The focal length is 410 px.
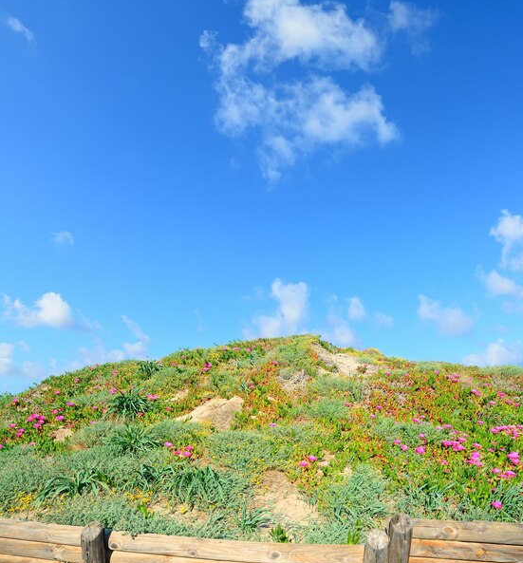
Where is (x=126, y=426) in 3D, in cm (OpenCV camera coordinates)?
(-380, 412, 1152)

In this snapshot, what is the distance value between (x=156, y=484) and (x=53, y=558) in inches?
110

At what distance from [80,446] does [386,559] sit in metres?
9.37

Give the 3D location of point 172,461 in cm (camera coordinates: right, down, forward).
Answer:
(-209, 425, 959)

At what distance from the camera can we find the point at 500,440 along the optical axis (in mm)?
10954

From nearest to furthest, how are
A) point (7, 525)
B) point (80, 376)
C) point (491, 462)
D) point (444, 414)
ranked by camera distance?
point (7, 525) < point (491, 462) < point (444, 414) < point (80, 376)

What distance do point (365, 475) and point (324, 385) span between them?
583 centimetres

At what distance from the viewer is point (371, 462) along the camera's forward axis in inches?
383

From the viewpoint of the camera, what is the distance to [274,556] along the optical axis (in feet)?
18.4

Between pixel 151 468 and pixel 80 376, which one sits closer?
pixel 151 468

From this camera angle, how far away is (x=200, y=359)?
18.1 meters

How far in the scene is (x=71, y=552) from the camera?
6043mm

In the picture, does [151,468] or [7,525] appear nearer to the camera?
[7,525]

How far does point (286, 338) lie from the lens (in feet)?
70.9

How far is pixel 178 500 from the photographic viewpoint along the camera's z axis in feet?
27.3

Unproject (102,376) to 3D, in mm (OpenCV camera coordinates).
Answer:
(-7097, 4294, 18279)

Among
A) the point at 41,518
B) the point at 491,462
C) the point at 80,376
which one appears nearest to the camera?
the point at 41,518

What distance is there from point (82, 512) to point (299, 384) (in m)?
9.03

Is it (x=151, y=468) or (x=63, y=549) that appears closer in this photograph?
(x=63, y=549)

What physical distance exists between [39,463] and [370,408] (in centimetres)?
958

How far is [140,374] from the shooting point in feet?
57.8

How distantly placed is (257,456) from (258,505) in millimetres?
1612

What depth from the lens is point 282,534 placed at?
23.2 feet
